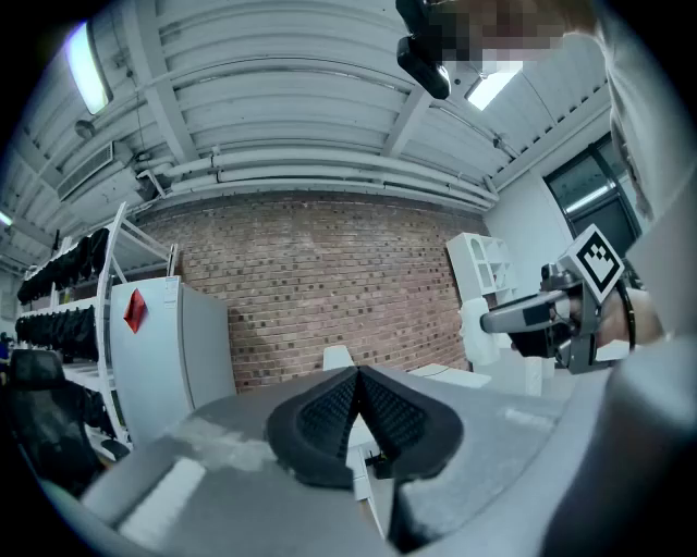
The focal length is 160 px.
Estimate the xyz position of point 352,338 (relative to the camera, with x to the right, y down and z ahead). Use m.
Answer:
(0.017, 0.438, 1.199)

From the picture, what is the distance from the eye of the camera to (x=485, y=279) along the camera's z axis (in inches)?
53.30

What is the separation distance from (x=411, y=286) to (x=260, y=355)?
4.351ft

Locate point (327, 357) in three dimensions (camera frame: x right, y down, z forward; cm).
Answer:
(-14.1, 47.7, 96.4)

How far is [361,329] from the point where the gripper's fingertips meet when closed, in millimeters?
1168

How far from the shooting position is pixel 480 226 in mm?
1976

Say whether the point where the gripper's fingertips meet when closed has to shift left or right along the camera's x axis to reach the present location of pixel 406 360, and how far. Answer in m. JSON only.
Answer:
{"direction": "right", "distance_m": 0.463}

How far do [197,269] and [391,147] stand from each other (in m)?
1.947

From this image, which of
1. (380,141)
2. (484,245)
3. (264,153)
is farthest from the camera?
(484,245)

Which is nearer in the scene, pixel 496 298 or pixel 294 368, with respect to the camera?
pixel 294 368

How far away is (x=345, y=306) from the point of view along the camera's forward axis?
4.085 ft

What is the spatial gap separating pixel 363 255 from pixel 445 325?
103.8 cm

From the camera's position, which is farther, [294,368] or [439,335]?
[439,335]

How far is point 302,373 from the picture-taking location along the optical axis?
1.053 m

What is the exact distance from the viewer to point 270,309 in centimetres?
110.8

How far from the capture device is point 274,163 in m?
1.114

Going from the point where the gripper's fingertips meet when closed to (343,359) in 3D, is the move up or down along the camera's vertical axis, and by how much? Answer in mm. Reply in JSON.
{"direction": "down", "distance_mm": 429}

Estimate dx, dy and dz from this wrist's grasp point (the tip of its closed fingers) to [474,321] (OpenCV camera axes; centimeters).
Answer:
(14.9, -0.2, 6.7)

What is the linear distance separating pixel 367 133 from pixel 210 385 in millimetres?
2190

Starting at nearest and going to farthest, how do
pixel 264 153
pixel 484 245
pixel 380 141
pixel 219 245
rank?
pixel 264 153, pixel 219 245, pixel 380 141, pixel 484 245

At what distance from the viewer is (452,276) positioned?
62.32 inches

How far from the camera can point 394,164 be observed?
4.016 feet

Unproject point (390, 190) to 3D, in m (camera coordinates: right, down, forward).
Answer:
(0.419, -0.936, 1.565)

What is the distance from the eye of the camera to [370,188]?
5.002 ft

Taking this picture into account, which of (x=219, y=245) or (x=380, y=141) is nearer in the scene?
(x=219, y=245)

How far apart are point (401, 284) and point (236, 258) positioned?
1.367 metres

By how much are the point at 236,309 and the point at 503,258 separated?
275.9cm
